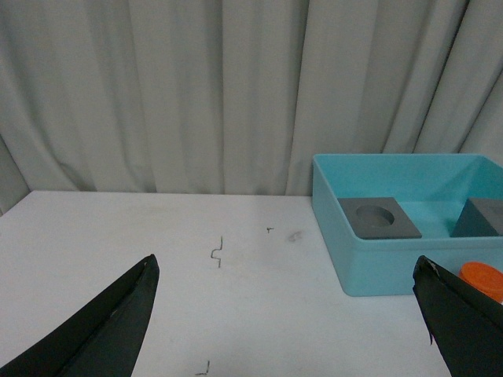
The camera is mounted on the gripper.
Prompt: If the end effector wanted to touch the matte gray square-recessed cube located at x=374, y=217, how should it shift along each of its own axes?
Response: Right by 16.3 cm, then down by 17.8 cm, then forward by 28.2 cm

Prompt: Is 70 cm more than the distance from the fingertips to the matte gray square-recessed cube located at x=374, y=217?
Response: Yep

